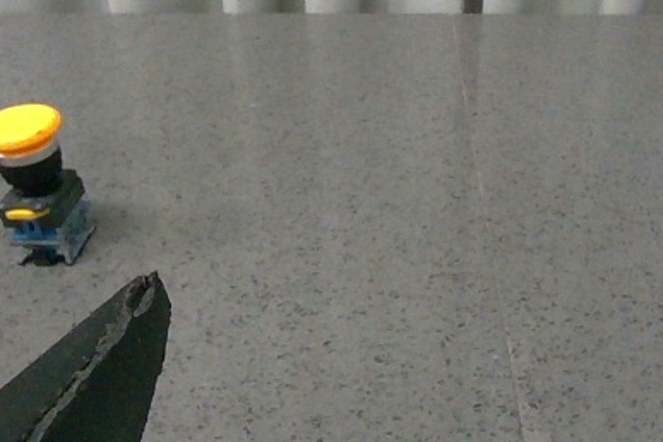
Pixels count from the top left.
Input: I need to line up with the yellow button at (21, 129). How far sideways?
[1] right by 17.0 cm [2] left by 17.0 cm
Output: 2
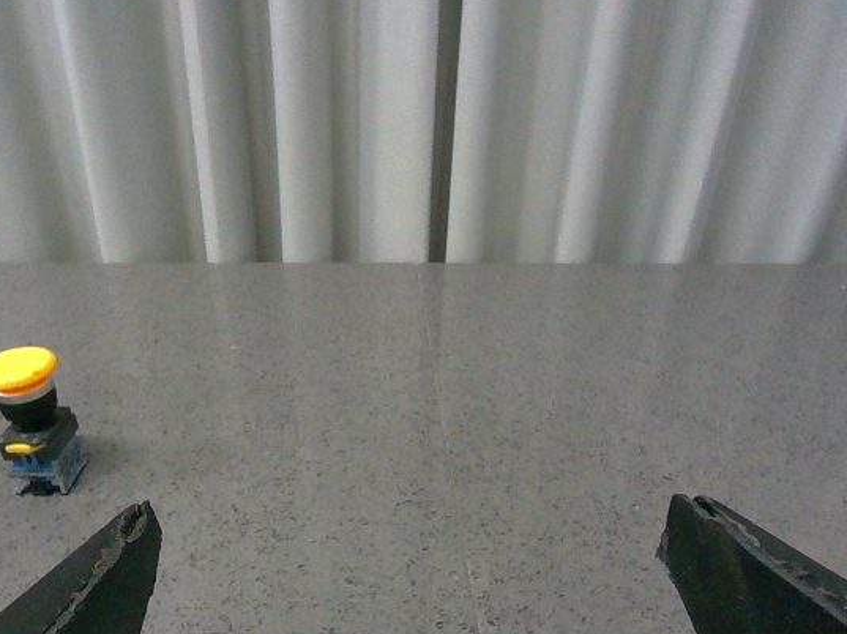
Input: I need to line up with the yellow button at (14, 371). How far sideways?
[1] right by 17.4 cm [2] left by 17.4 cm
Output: 2
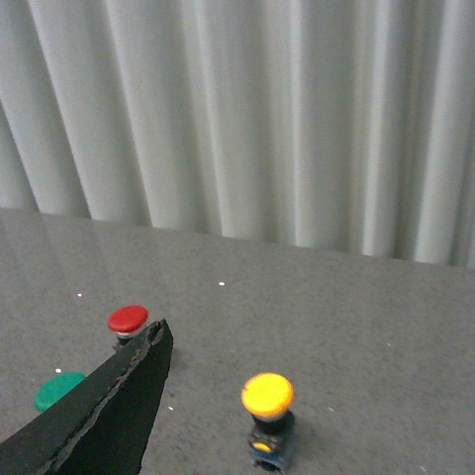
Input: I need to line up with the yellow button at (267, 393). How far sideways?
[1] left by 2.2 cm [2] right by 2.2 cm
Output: 1
